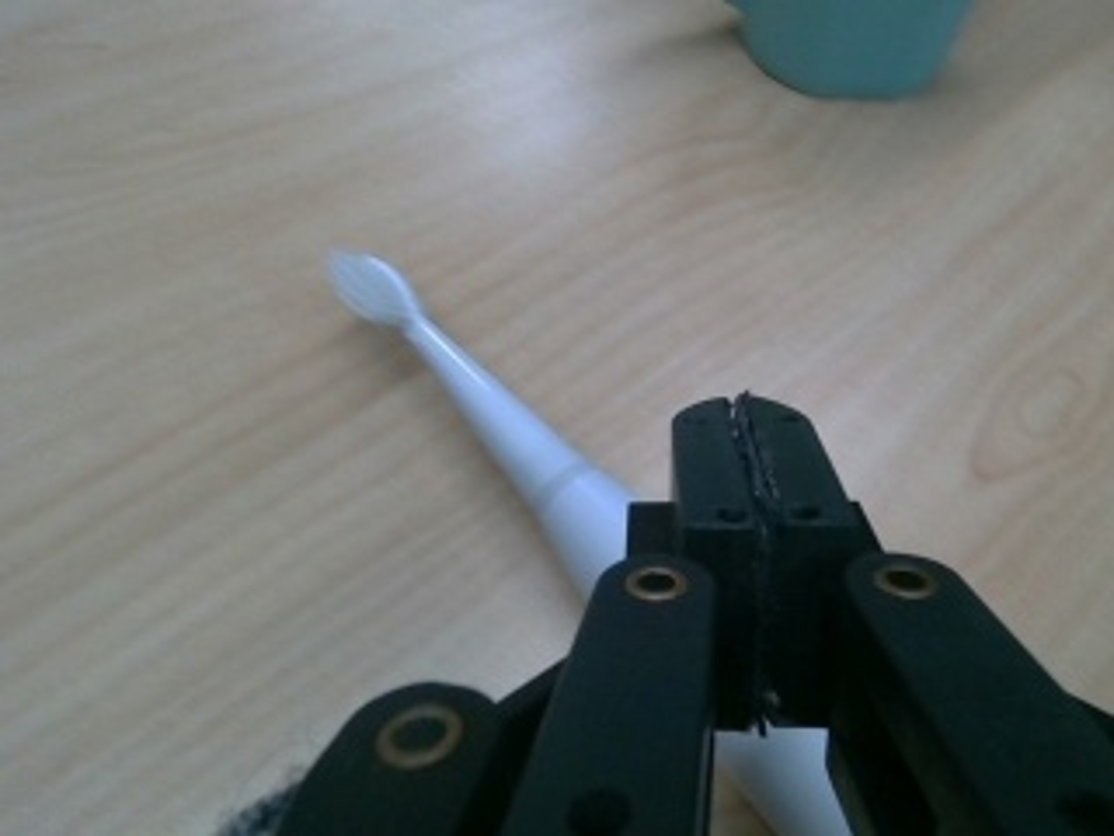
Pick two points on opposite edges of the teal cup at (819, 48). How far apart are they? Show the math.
Actual span ≈ 6.3 cm
Edges: (750, 48), (948, 48)
Apparent span = 948 − 750 = 198 px
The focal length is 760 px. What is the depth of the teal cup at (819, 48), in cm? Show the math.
Depth = focal length × actual span ÷ apparent span = 760 × 6.3 ÷ 198 = 24.2 cm
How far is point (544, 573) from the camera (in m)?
0.159
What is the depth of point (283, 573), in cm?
15.6
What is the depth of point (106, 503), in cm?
16.2
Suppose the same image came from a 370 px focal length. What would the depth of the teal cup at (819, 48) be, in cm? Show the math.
Depth = focal length × actual span ÷ apparent span = 370 × 6.3 ÷ 198 = 11.8 cm
